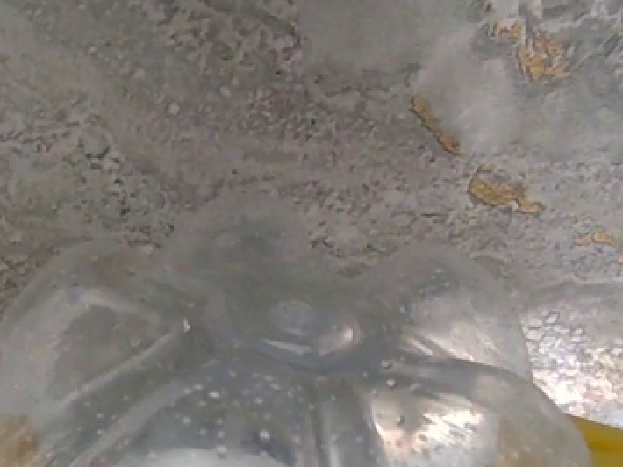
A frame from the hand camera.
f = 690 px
The distance between the camera and the spot at pixel (x=4, y=265) comes out to 9.7 cm.
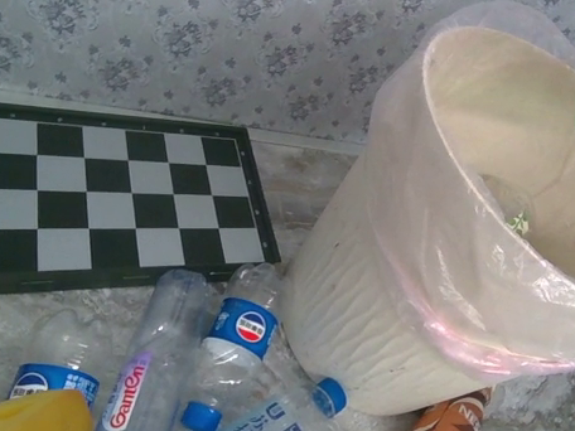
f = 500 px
The distance between the camera and the spot at pixel (x=406, y=204) comes out to 30.3 cm.
